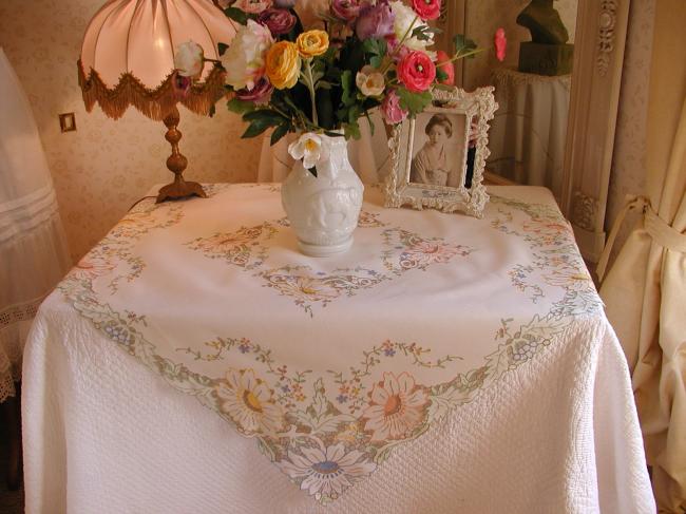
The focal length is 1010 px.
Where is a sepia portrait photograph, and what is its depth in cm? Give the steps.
Location: (438, 149)
Edge pixels: (435, 185), (442, 112)
Apparent size = √((442 − 435)² + (185 − 112)²) = 73 px
Actual size ≈ 12.5 cm
Depth = focal length × actual size ÷ apparent size = 1010 × 12.5 ÷ 73 = 172.9 cm
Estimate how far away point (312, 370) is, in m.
1.459
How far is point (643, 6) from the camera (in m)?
1.696
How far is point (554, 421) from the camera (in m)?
1.455
